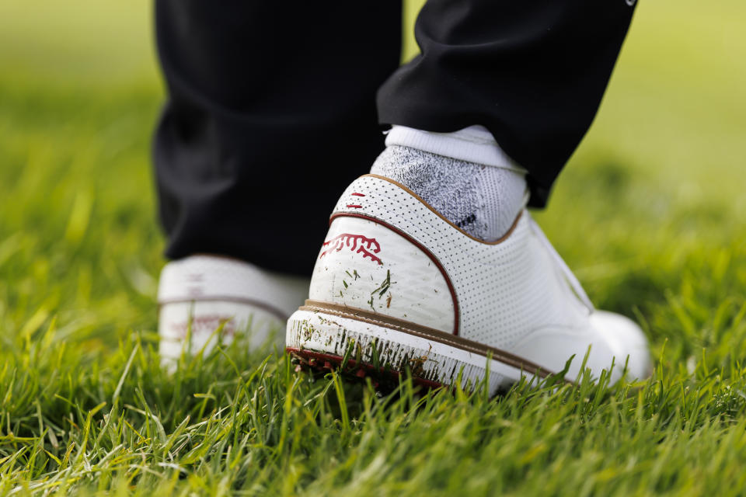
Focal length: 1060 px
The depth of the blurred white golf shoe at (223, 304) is 74.7 centimetres.
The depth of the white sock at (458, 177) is 61.6 centimetres.
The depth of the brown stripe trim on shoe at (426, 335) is 58.7 centimetres.
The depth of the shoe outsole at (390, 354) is 57.5 centimetres.
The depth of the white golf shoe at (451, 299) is 60.1 centimetres.
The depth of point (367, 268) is 58.4 centimetres.
